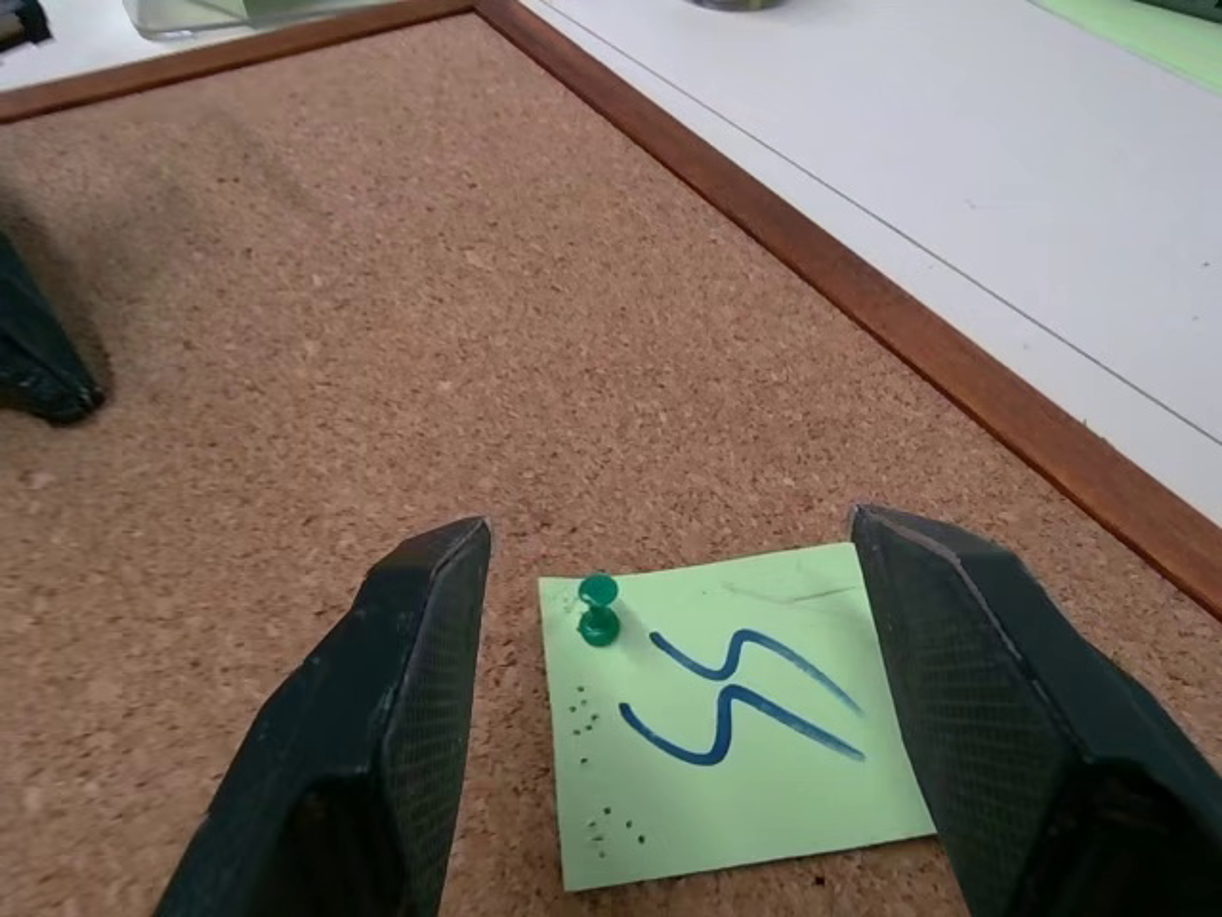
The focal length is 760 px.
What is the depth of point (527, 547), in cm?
14.6
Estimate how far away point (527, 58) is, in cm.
27.1
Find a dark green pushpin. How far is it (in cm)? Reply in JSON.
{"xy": [598, 610], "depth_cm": 13.5}
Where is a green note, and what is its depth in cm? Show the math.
Pixel: (747, 726)
Edges: (714, 563), (750, 863)
Span in pixels = √((750 − 714)² + (863 − 563)²) = 302 px
Actual span ≈ 5.1 cm
Distance = focal length × actual span ÷ span in pixels = 760 × 5.1 ÷ 302 = 12.8 cm
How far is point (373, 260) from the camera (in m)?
0.197
